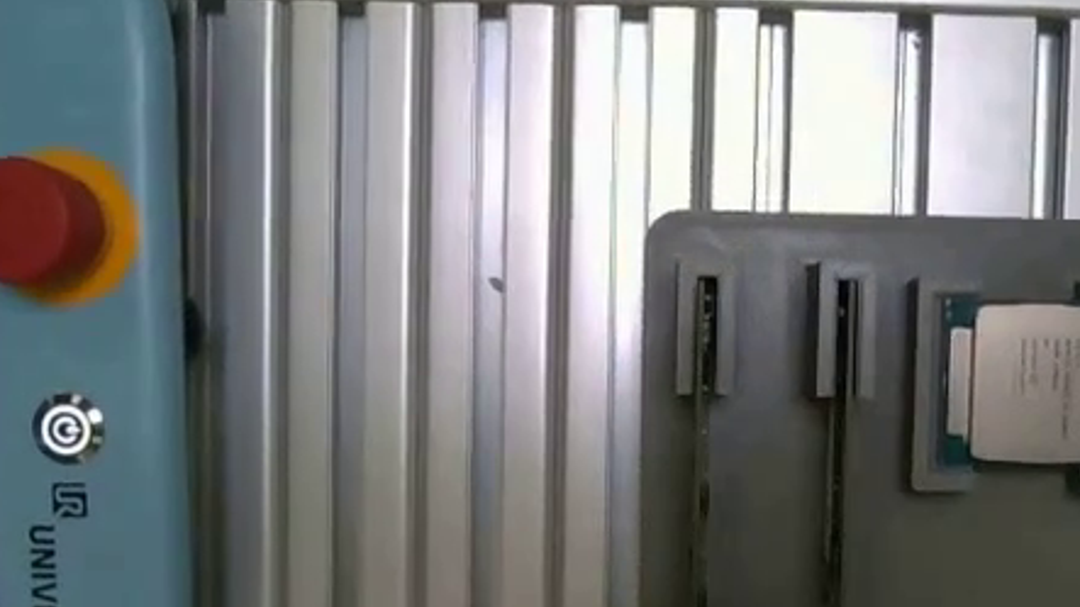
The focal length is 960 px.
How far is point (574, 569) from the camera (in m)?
0.28
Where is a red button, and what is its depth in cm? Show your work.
Position in the image: (28, 227)
Edge pixels: (26, 159), (26, 286)
Apparent span = 286 − 159 = 127 px
Physical span ≈ 2.8 cm
Depth = focal length × physical span ÷ apparent span = 960 × 2.8 ÷ 127 = 21.2 cm
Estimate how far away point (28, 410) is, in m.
0.23
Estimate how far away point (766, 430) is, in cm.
26.8
